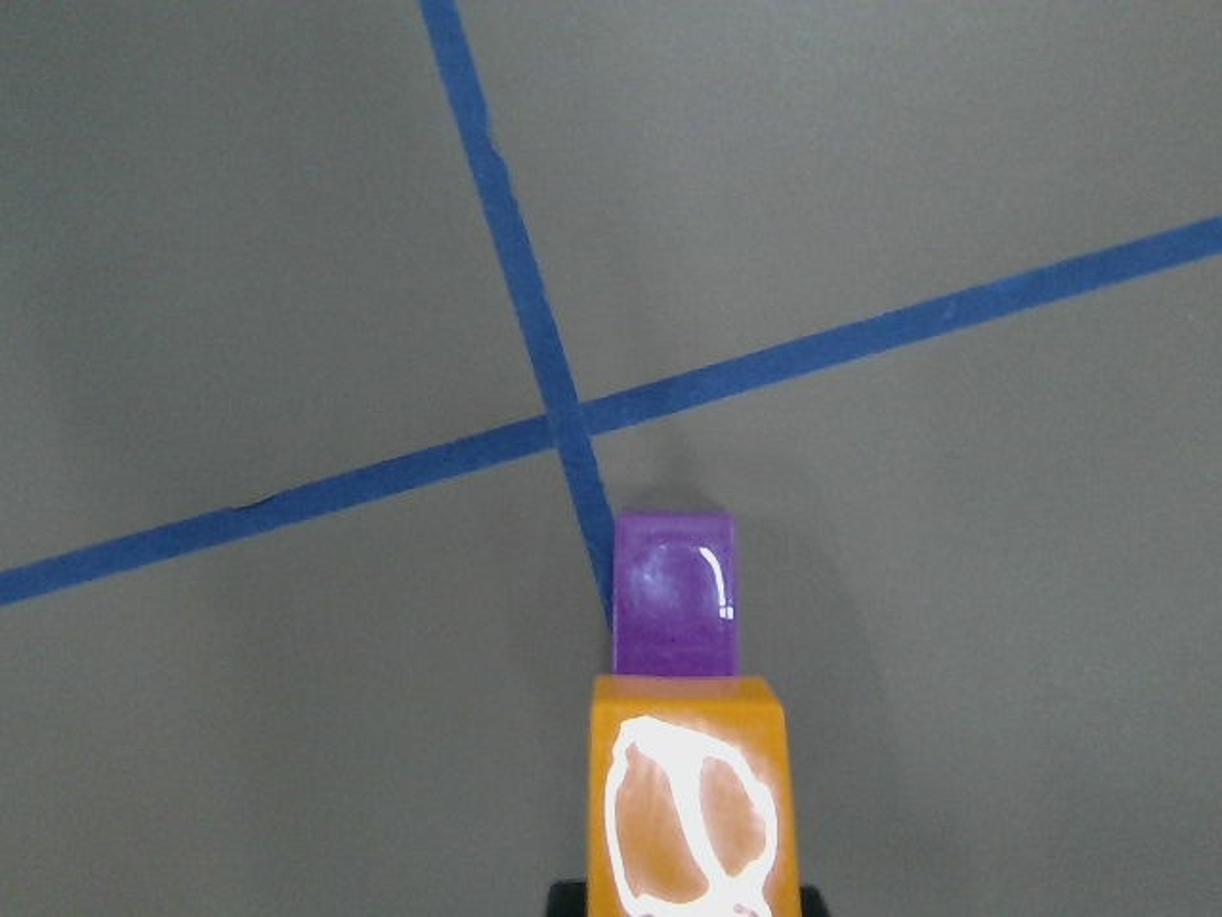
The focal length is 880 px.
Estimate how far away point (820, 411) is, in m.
0.246
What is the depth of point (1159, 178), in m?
0.237
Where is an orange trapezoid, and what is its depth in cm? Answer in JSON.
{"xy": [692, 805], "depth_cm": 15.2}
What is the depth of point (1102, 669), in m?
0.243
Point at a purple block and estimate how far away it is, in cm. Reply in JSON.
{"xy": [673, 591], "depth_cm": 22.1}
